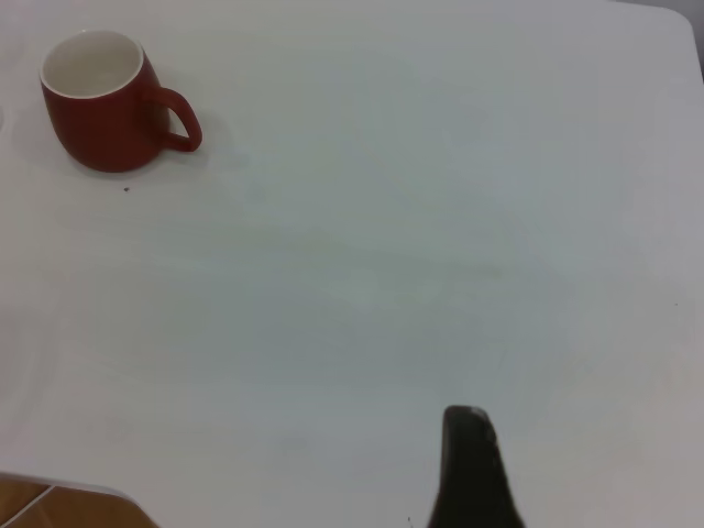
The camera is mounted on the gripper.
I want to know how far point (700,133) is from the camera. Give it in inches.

Approximately 24.5 in.

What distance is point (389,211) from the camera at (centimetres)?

Approximately 57.1 cm.

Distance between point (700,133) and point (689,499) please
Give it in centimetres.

Approximately 34.1 cm.

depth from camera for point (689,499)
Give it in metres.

Approximately 0.452 m.

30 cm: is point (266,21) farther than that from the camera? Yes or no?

Yes.

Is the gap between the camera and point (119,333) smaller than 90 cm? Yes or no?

Yes.

